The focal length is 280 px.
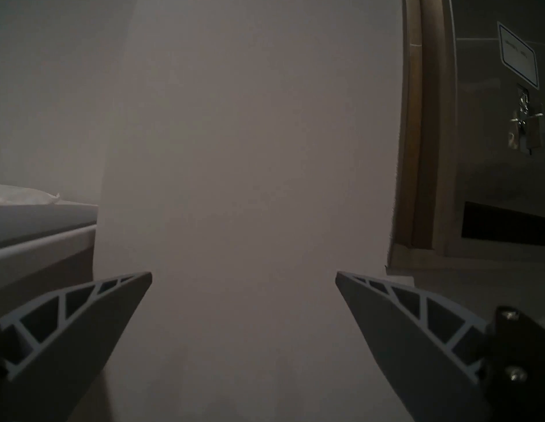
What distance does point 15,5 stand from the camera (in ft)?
1.266

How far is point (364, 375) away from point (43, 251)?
0.320 meters

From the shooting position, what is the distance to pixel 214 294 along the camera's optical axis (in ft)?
0.825

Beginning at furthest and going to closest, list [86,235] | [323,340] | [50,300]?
[323,340], [86,235], [50,300]

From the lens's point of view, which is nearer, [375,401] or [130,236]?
[130,236]

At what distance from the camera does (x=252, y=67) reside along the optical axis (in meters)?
0.252

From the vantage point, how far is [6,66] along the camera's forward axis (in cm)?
39.5

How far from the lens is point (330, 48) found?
0.273 m

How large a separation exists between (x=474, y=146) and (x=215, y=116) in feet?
0.821

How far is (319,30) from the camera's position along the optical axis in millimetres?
269

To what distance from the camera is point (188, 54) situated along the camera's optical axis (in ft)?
0.775

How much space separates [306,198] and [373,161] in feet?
0.271

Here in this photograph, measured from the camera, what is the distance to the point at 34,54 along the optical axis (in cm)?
40.9

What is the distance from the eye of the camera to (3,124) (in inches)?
15.81

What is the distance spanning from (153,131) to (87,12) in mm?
439

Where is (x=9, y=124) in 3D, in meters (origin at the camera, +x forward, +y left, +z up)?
(0.405, 0.476, 0.157)

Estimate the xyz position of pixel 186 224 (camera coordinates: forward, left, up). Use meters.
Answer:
(0.242, 0.075, -0.013)

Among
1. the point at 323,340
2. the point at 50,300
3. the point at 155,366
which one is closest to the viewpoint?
the point at 50,300

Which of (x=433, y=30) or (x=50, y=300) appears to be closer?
(x=50, y=300)

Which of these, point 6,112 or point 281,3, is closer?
point 281,3

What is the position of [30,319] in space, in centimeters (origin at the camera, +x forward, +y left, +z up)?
(6.1, 6.3, -3.0)

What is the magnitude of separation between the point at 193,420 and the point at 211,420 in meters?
0.018

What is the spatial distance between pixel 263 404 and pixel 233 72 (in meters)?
0.324
